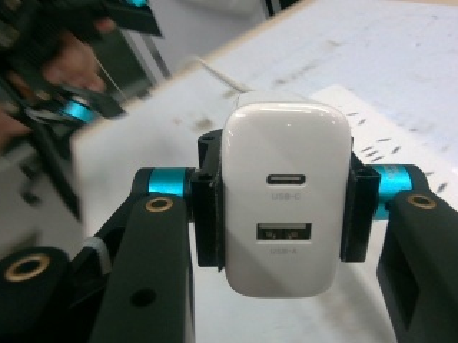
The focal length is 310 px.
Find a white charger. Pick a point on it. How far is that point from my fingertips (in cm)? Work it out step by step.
Where the fingertips would meet: at (271, 189), depth: about 11.2 cm
White charger: at (286, 132), depth: about 8.5 cm
Ahead = object depth - fingertip depth = 8.5 - 11.2 = -2.7 cm
Right of the fingertips: about 0.2 cm
Down from the fingertips: about -1.7 cm
Straight-line distance = sqrt(ahead^2 + right^2 + down^2) = sqrt((-2.7)^2 + 0.2^2 + (-1.7)^2) = 3.2 cm
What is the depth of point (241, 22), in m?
1.764
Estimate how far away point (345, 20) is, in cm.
46.1
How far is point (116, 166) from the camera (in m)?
0.395
